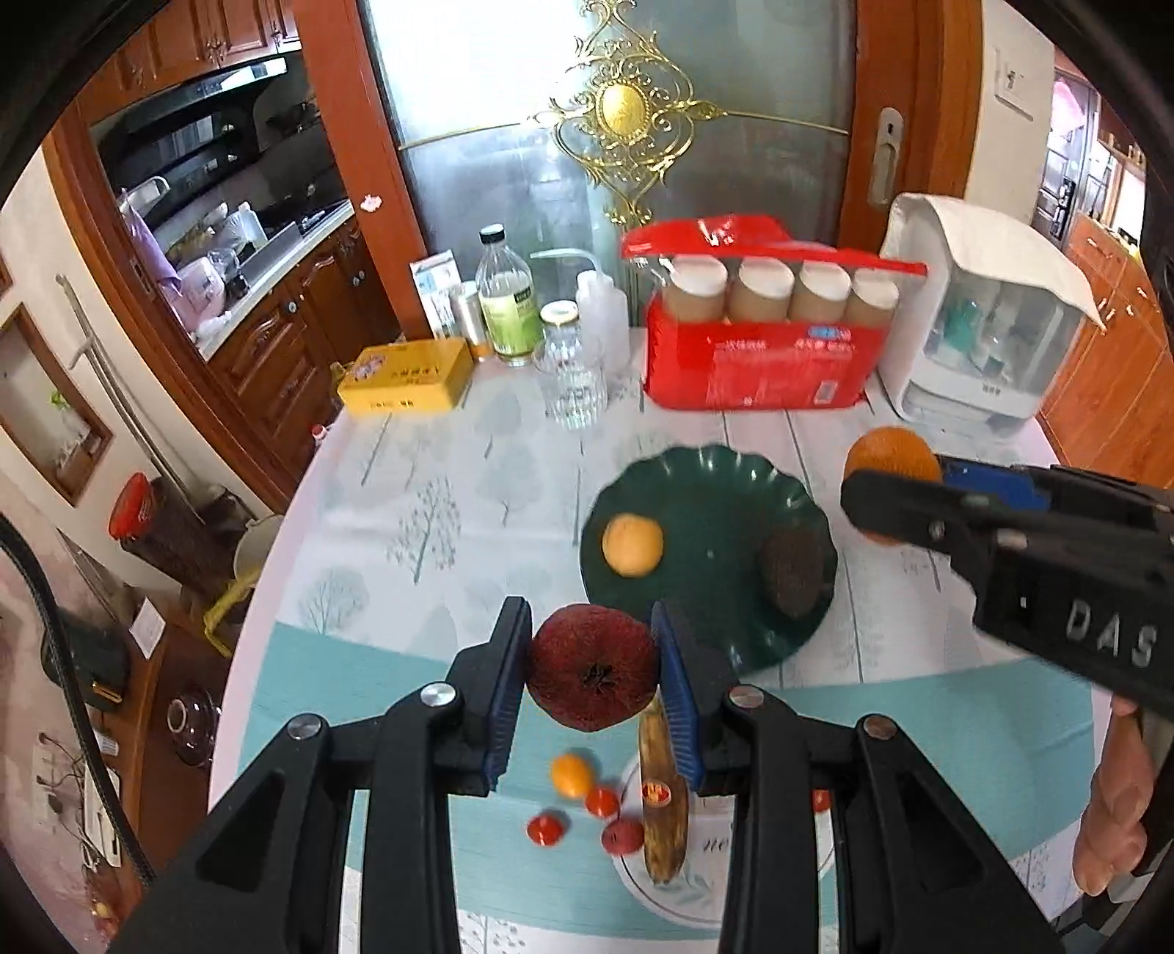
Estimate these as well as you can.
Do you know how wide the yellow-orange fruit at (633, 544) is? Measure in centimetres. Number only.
5.5
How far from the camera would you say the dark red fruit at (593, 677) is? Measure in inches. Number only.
3.9
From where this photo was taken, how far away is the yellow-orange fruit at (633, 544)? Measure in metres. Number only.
0.384
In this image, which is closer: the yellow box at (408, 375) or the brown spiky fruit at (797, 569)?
brown spiky fruit
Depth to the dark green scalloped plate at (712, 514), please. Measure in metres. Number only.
0.440
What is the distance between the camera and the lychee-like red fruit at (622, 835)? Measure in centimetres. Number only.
26.7
